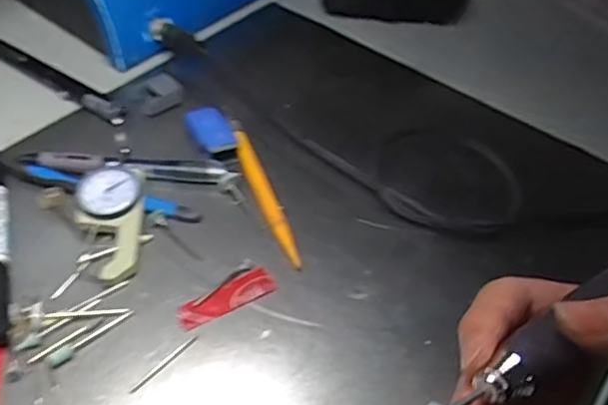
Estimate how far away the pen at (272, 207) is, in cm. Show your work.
Opposite edges: (235, 132), (301, 269)
Real span parallel to the image plane: about 9.1 cm
Apparent span = sqrt((301 - 235)^2 + (269 - 132)^2) = 152 px
Focal length: about 600 px
Distance = focal length * real span / apparent span = 600 * 9.1 / 152 = 35.9 cm
